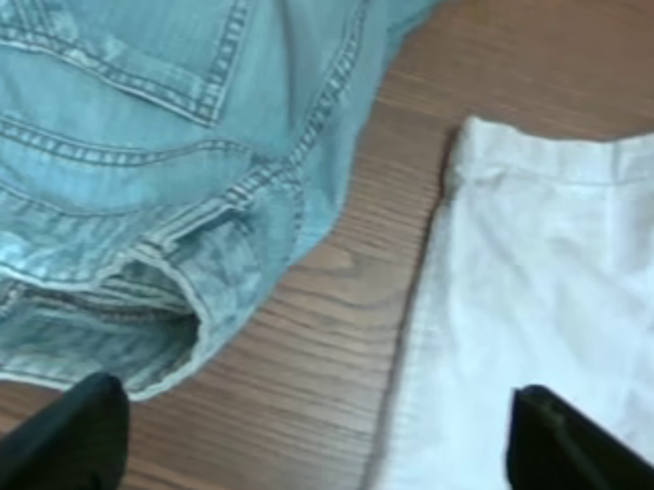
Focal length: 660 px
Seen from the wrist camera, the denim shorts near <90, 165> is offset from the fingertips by 10.7 cm to the left.
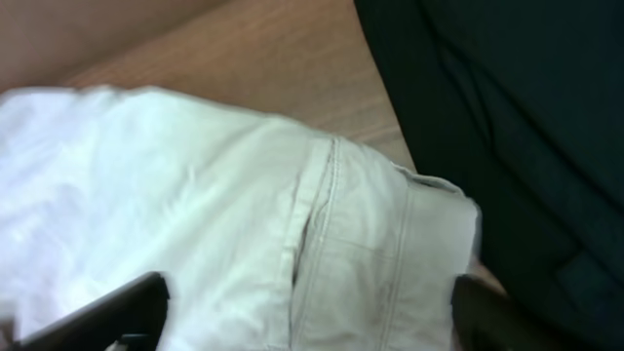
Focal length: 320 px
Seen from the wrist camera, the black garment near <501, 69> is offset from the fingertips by 12.2 cm to the right.
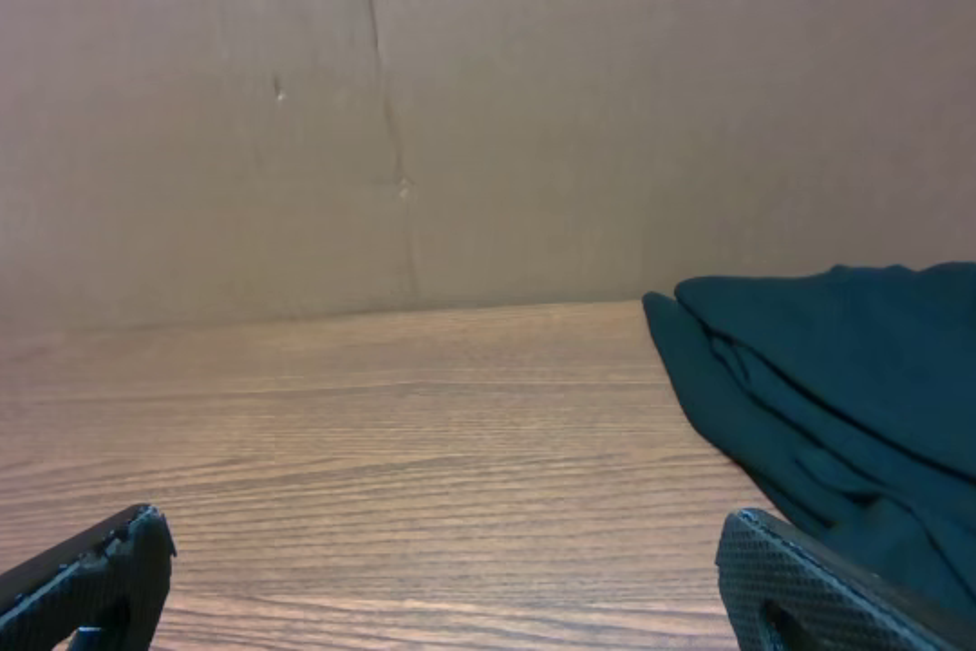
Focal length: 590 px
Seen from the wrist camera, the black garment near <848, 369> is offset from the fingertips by 28.8 cm to the right.
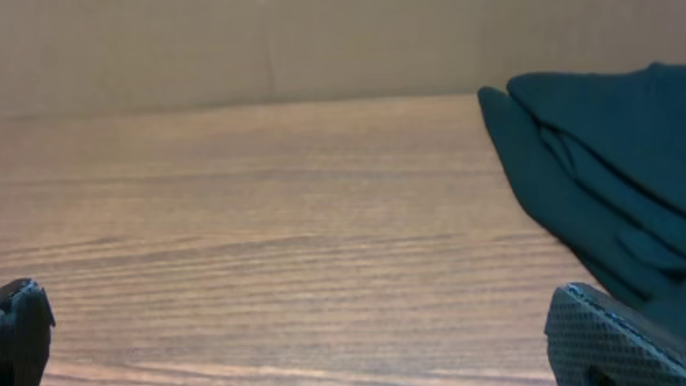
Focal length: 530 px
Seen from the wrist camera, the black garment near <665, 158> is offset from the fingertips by 28.8 cm to the right.
